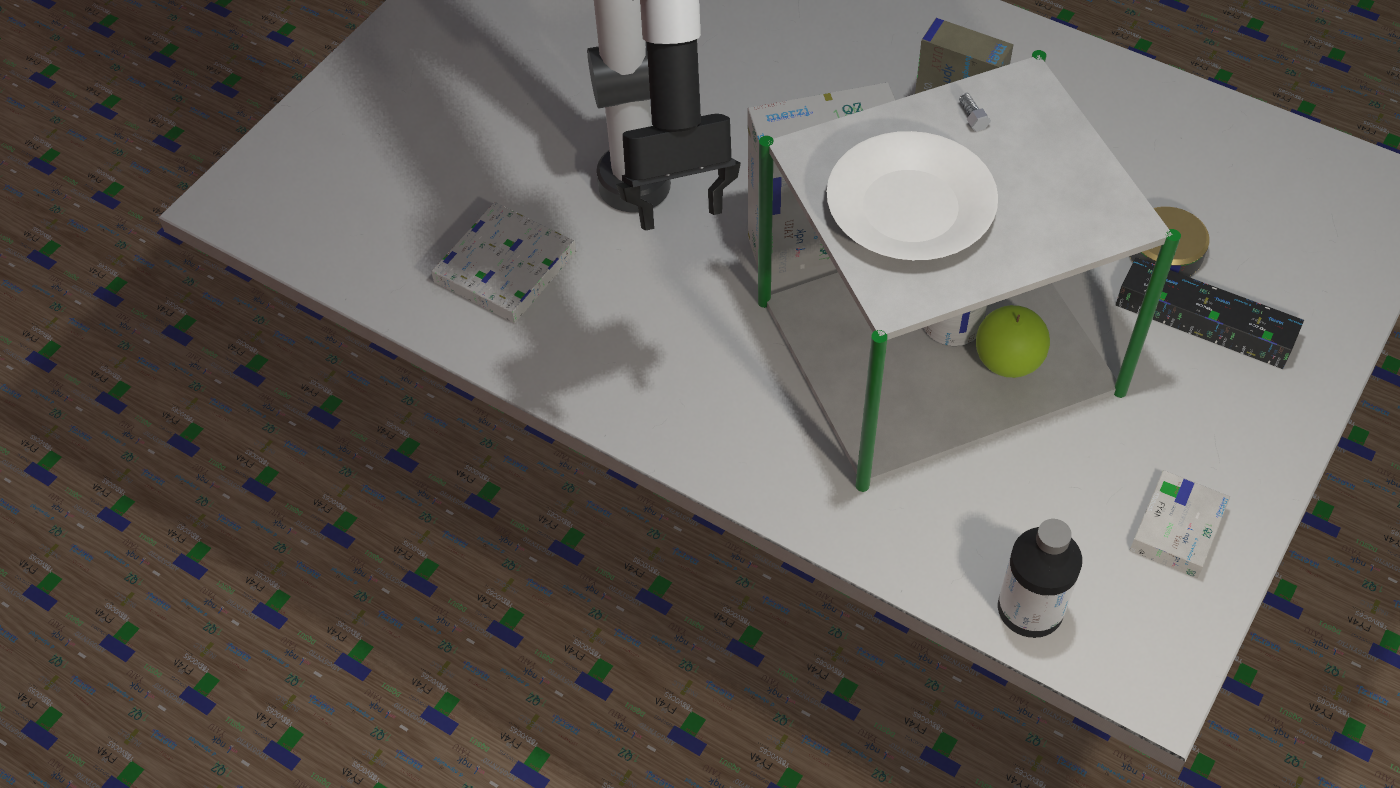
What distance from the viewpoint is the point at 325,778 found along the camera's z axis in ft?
7.307

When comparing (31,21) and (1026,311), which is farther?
(31,21)

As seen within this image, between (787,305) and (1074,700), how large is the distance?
1.752ft

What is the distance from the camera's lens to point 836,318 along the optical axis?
1.769m

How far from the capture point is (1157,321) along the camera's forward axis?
5.795 feet

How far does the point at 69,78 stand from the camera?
301.5cm

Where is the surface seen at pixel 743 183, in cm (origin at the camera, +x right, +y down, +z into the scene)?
(5.1, -24.9, 189.7)

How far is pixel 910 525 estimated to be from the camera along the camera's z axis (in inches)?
64.21

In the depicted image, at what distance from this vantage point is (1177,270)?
1.780 metres

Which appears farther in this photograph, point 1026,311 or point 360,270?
point 360,270

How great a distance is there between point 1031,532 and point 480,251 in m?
0.710

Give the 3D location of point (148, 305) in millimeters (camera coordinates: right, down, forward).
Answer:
(-930, -149, 2705)

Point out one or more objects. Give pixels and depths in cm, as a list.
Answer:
- bottle (1040,579): 147.0 cm
- bolt (974,113): 156.9 cm

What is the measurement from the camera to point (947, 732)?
224.2 cm

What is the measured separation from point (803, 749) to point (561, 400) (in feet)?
2.497

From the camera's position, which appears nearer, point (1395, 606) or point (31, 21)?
point (1395, 606)

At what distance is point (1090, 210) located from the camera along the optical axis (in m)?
1.520

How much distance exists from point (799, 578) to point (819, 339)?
2.342 ft
